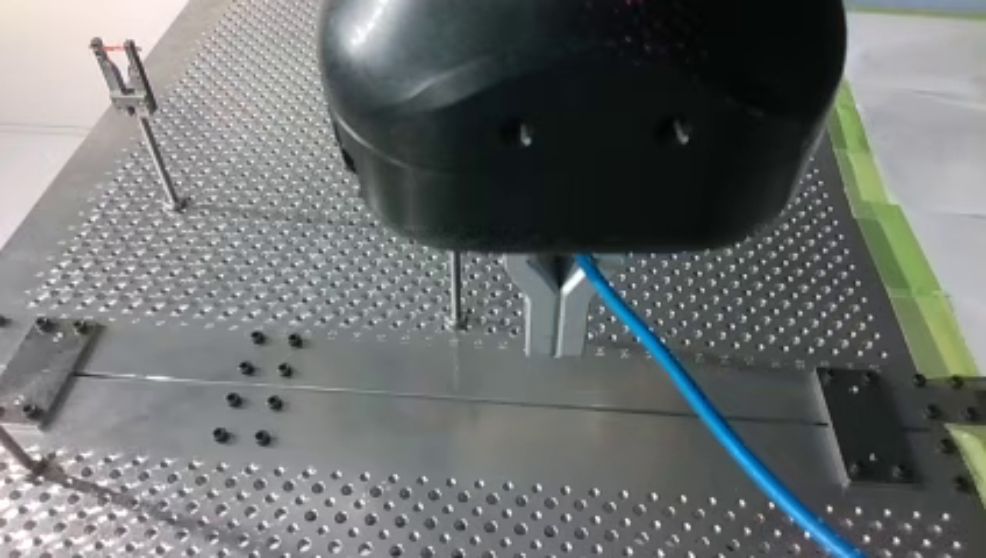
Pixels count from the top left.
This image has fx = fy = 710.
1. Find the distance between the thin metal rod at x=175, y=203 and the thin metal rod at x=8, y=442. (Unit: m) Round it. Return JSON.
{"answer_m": 0.28}
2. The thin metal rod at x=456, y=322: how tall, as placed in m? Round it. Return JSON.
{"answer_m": 0.07}
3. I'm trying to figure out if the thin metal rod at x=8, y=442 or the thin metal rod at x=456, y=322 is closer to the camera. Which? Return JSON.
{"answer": "thin metal rod at x=8, y=442"}
